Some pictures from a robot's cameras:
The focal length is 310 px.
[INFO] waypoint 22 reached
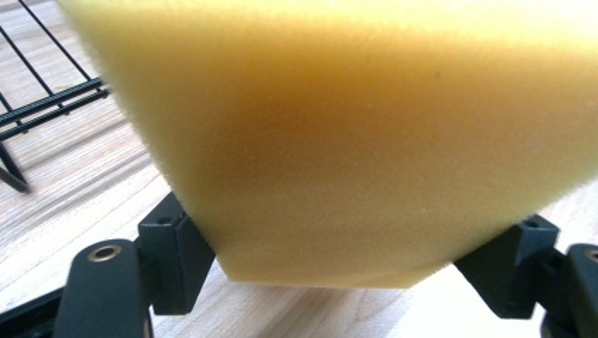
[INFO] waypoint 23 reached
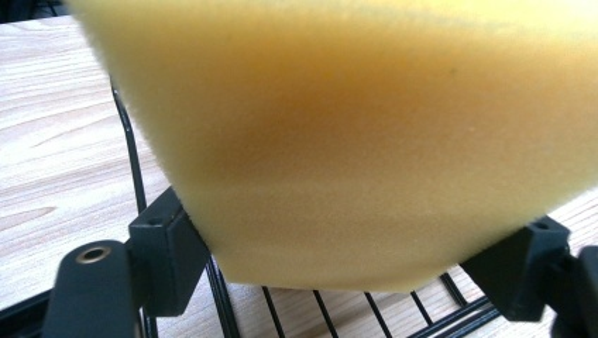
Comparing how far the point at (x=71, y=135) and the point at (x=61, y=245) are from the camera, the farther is the point at (x=71, y=135).
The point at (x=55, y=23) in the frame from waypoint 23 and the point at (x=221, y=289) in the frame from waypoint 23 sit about 250 mm from each other.
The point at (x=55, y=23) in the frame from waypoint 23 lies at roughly 240 mm from the camera.
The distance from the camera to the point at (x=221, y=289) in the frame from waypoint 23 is 147 mm.
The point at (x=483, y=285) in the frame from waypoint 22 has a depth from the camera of 78 mm.
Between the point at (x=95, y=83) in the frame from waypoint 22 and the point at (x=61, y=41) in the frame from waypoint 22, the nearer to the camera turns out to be the point at (x=95, y=83) in the frame from waypoint 22.
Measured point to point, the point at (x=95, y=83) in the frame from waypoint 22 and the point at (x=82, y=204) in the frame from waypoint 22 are 62 mm apart.
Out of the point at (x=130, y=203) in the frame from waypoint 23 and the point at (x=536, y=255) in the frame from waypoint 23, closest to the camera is the point at (x=536, y=255) in the frame from waypoint 23.
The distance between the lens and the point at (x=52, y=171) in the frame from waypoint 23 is 172 mm.
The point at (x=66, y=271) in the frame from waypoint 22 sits 138 mm from the camera.
